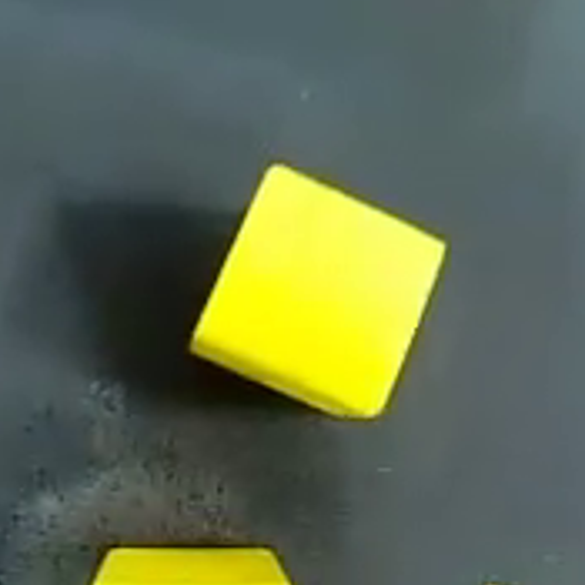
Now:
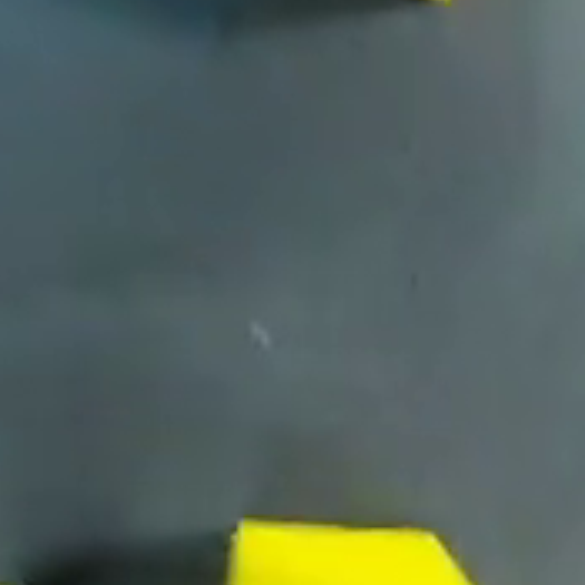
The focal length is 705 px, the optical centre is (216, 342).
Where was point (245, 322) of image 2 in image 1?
[296, 93]
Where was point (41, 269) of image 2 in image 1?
[173, 18]
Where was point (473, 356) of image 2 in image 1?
[443, 174]
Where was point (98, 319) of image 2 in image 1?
[199, 58]
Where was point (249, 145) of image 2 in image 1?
[332, 1]
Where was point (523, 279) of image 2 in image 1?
[488, 142]
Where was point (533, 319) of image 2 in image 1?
[490, 169]
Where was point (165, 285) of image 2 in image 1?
[251, 54]
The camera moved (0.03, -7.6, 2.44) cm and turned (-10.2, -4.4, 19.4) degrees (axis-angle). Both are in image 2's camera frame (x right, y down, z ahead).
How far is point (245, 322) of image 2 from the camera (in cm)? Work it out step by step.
Same point in image 1: (296, 93)
Lens distortion: too large to triangulate
Estimated depth ~ 10.2 cm
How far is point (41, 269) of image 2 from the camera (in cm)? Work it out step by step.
Same point in image 1: (173, 18)
Lens distortion: too large to triangulate
Estimated depth ~ 10.1 cm
